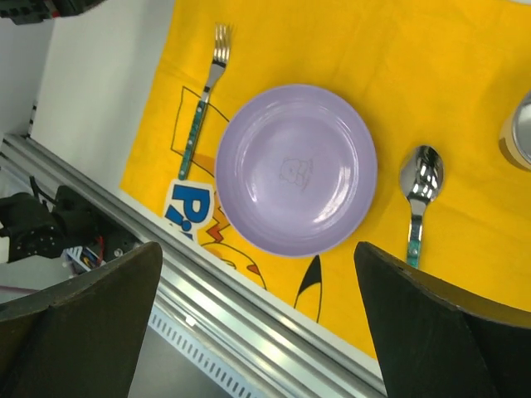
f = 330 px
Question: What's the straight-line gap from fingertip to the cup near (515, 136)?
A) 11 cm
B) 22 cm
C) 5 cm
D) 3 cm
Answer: B

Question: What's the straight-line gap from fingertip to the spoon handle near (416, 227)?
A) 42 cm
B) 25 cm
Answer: B

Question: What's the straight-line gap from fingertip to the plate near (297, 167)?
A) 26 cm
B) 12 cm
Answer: A

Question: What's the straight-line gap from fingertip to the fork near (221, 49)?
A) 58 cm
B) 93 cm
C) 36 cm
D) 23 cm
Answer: C

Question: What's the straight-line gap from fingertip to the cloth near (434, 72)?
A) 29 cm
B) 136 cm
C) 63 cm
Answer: A

